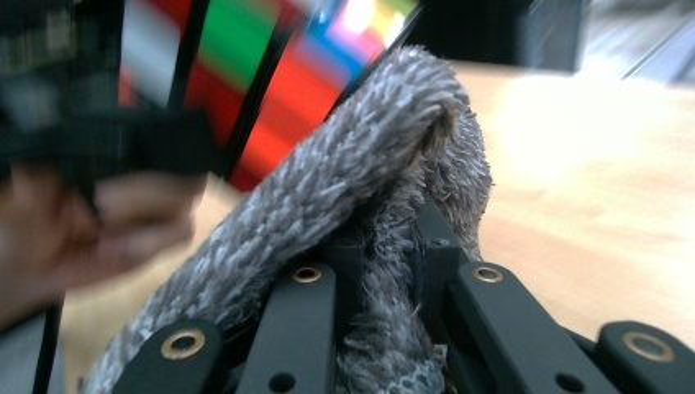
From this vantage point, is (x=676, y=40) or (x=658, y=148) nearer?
(x=658, y=148)

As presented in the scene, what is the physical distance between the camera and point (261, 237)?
0.230 ft

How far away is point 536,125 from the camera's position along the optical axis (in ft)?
1.237

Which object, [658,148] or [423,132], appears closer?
[423,132]

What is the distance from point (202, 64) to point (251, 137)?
0.019 m

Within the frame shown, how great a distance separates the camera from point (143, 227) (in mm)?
165

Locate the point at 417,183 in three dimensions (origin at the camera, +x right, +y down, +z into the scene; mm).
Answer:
(18, -3, 89)

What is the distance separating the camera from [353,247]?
2.99 inches

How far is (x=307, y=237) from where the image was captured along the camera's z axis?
72 mm

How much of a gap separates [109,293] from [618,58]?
2464mm

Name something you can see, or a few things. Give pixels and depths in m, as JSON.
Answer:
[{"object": "grey cloth", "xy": [353, 189], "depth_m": 0.073}]

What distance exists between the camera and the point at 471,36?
51.51 inches

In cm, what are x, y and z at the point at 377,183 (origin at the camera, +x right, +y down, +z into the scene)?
(0.7, -0.3, 7.5)

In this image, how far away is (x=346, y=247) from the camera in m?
0.076

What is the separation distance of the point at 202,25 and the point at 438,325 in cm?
8.3

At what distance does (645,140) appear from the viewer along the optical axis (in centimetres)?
31.6

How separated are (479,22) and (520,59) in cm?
24.1
